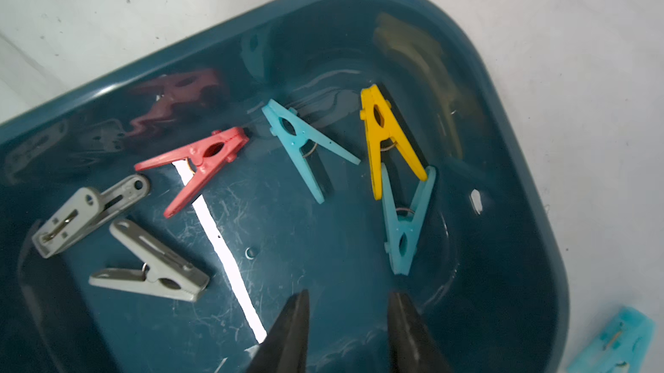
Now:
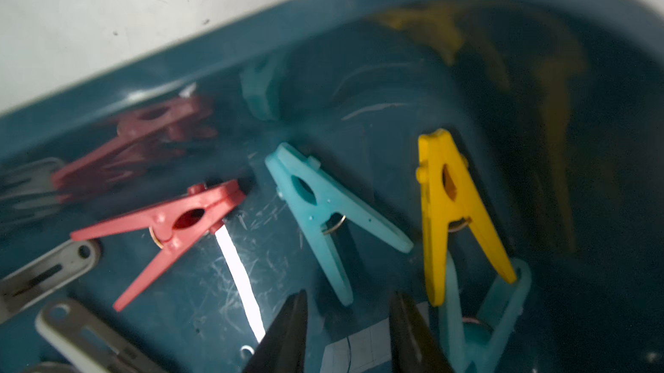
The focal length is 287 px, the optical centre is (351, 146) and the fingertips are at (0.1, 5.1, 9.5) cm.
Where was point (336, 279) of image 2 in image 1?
[312, 185]
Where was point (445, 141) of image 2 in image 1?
[374, 90]
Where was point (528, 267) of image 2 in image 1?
[434, 168]
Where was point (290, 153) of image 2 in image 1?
[277, 103]
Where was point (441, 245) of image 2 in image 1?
[377, 156]
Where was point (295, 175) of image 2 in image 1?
[281, 117]
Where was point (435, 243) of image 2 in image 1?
[373, 155]
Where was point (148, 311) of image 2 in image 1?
[183, 225]
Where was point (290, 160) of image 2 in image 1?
[278, 107]
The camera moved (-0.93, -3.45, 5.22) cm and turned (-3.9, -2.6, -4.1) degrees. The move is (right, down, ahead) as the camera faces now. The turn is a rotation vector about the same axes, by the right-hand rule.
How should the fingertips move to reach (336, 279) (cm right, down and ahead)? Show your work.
Match in image 1: (312, 185)
Lens distortion: small
Corrected for the turn = (312, 185) rotated by (3.9, 2.6, 4.1) degrees = (323, 163)
Disparity in y = 163 - 279 = -116 px
Pixels from centre = 163 - 146 = 17 px
Depth = (focal length * move down - pixels from centre * move ahead) / disparity = (287 * (-3.45) - 17 * 5.22) / (-116) = (-990.15 - 88.74) / (-116) = -1078.89 / (-116) = 9.3 cm
Right of the camera: about -0.5 cm
Down from the camera: about 4.0 cm
Offset = (right, down, depth) - fingertips = (-0.5, 4.0, 9.3) - (0.1, 5.1, 9.5) = (-0.6, -1.1, -0.2) cm
Between the fingers? maybe
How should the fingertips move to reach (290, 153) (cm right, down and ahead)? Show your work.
Match in image 1: (277, 103)
Lens distortion: small
Corrected for the turn = (277, 103) rotated by (3.9, 2.6, 4.1) degrees = (294, 79)
Disparity in y = 79 - 153 = -74 px
Pixels from centre = 79 - 146 = -67 px
Depth = (focal length * move down - pixels from centre * move ahead) / disparity = (287 * (-3.45) - (-67) * 5.22) / (-74) = (-990.15 - (-349.74)) / (-74) = -640.41 / (-74) = 8.7 cm
Right of the camera = (x - centre x) * depth / focal length = (290 - 351) * 8.7 / 287 = -1.8 cm
Down from the camera = (y - centre y) * depth / focal length = (153 - 146) * 8.7 / 287 = 0.2 cm
Offset = (right, down, depth) - fingertips = (-1.8, 0.2, 8.7) - (0.1, 5.1, 9.5) = (-1.9, -4.9, -0.8) cm
Between the fingers? no
